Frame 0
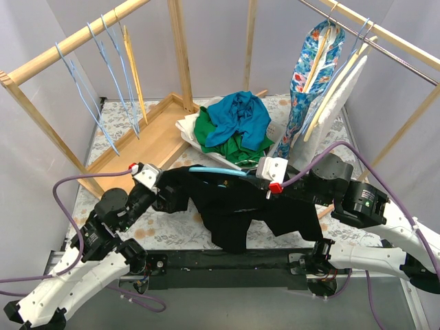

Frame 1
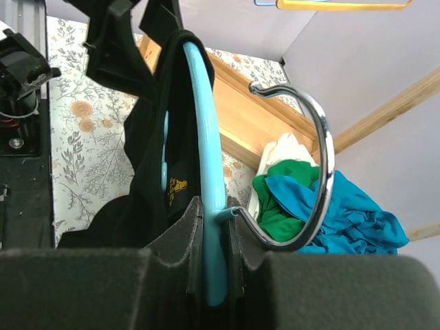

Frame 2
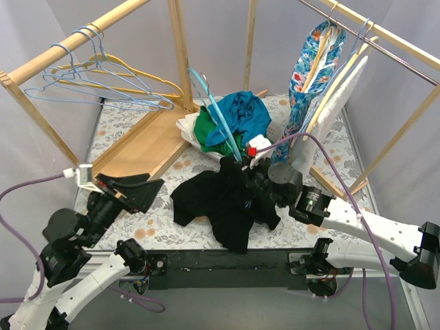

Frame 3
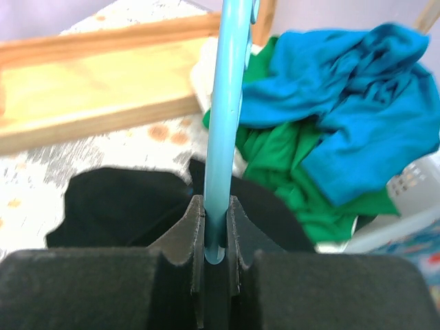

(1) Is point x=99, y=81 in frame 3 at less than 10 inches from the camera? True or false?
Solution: false
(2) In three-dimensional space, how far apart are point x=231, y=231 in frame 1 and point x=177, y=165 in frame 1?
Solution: 4.6 inches
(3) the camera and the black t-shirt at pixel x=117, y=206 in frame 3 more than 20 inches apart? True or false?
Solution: false
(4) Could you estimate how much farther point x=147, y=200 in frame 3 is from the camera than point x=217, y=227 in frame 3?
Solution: 7.6 inches
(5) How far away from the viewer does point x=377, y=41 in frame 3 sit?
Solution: 12.7 inches
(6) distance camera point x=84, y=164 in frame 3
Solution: 17.9 inches
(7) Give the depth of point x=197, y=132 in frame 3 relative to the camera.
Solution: 19.6 inches
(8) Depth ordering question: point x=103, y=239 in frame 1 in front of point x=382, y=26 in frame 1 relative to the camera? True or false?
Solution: true
